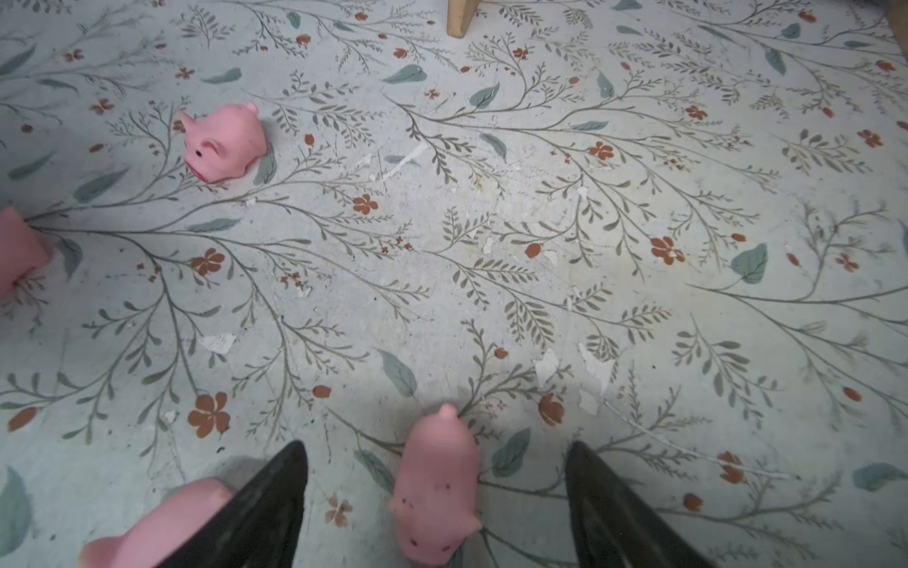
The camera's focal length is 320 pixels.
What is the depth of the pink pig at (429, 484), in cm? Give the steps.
True span ≈ 3.0 cm
Opposite edges: (395, 486), (476, 483)
Apparent span = √((476 - 395)² + (486 - 483)²) = 81 px
Distance from the camera = focal length × true span / apparent span = 320 × 3.0 / 81 = 11.9 cm
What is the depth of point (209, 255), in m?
0.17
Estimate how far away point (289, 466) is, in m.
0.08
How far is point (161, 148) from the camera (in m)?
0.20
